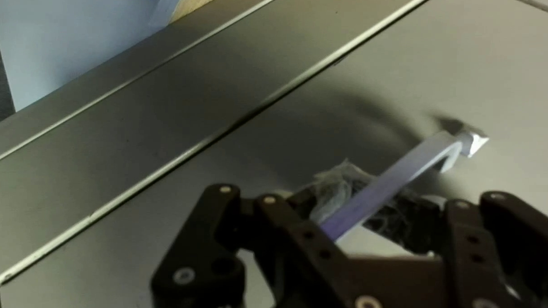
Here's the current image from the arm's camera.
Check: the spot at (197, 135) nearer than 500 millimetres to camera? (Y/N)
Y.
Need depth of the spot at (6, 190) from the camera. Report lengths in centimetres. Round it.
21 centimetres.
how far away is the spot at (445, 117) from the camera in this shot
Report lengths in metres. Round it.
0.19 metres.
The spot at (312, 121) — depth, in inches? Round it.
8 inches.
